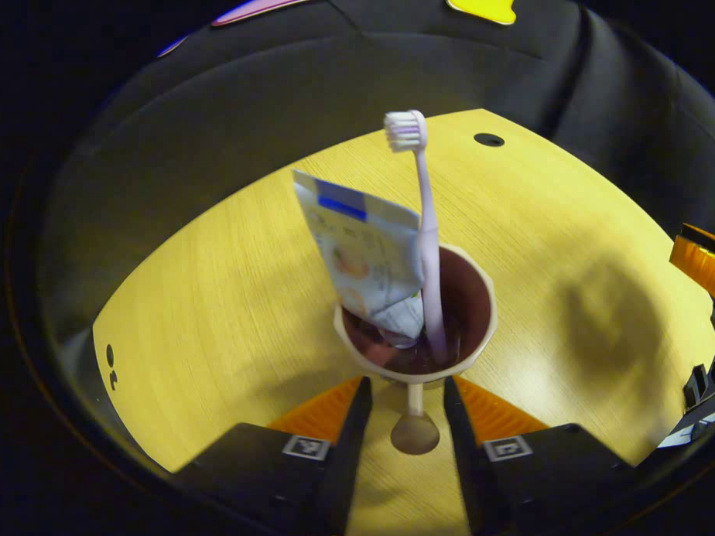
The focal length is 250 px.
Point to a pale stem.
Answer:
[415,401]

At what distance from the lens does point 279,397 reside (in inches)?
7.95

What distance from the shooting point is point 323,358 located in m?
0.214

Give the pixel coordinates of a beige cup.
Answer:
[457,351]

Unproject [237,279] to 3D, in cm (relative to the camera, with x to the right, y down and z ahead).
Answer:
(-14.6, 1.5, 27.3)

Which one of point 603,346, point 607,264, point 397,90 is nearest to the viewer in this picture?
point 603,346

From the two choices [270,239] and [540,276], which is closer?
[540,276]

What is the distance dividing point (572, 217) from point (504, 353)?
24.2cm

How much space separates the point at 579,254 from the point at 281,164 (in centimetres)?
43.6

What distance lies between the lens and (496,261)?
0.752ft

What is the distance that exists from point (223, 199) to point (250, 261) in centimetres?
14.1

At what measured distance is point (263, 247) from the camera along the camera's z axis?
0.291 metres

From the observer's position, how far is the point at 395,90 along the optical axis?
29.6cm

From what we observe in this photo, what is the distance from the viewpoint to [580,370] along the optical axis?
0.479 feet

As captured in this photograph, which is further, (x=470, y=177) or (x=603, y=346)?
(x=470, y=177)

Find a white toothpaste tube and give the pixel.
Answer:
(368, 254)

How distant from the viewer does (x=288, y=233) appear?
11.61 inches

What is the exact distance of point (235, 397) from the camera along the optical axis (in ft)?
0.671

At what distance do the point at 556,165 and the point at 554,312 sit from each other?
0.310 meters

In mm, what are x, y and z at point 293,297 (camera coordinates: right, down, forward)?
(-67, 34, 250)

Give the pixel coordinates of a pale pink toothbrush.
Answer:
[426, 243]
